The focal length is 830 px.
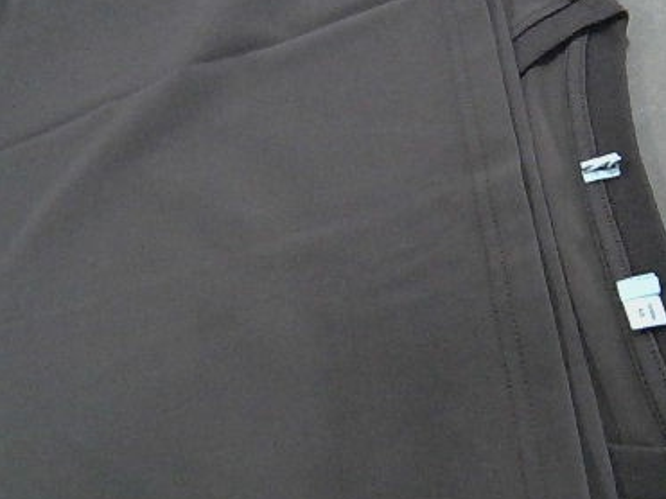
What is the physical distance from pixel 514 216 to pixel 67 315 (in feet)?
0.684

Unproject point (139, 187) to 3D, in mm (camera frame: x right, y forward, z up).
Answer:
(-91, 398, 29)

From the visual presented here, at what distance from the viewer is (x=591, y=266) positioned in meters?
0.286

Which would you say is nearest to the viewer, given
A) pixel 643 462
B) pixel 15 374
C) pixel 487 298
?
pixel 643 462

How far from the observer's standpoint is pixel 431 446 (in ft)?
0.938

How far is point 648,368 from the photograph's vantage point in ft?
0.865

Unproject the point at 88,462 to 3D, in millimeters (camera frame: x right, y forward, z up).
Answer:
(-101, 347, -88)

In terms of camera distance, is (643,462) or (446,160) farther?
(446,160)

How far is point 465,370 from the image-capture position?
0.954 feet

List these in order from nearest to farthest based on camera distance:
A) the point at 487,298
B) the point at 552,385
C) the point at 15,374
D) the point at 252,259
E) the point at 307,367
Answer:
the point at 552,385 → the point at 487,298 → the point at 307,367 → the point at 252,259 → the point at 15,374

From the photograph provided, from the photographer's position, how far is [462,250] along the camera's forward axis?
311 millimetres

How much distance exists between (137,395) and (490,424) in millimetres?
152

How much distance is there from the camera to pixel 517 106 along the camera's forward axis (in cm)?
32.6

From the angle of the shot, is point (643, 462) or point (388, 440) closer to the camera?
point (643, 462)

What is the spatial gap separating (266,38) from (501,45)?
0.120 meters

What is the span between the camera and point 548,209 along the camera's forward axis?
0.303 metres

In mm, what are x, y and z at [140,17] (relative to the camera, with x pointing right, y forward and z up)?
(-102, 450, 124)

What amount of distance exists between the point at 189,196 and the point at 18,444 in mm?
131

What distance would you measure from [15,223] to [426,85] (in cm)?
22.0

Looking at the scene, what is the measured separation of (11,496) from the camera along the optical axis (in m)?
0.357

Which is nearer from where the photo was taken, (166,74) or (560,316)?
(560,316)

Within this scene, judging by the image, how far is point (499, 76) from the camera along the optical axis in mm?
334

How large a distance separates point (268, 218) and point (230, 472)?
10.7 cm
